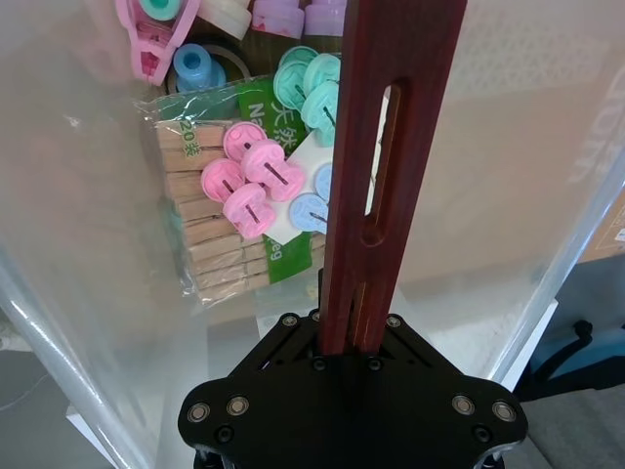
[request] what is distance of point <617, 310> to the camera
[reply] roughly 58.5 inches
[request] what is distance of point <242, 143> to the camera
[reply] roughly 8.3 inches
[request] what is distance of point <604, 229> to the camera
[reply] roughly 15.9 inches
[request] what is distance of point <340, 421> to the camera
[reply] roughly 4.1 inches
[request] what is distance of point <479, 140> to the camera
[reply] roughly 11.6 inches
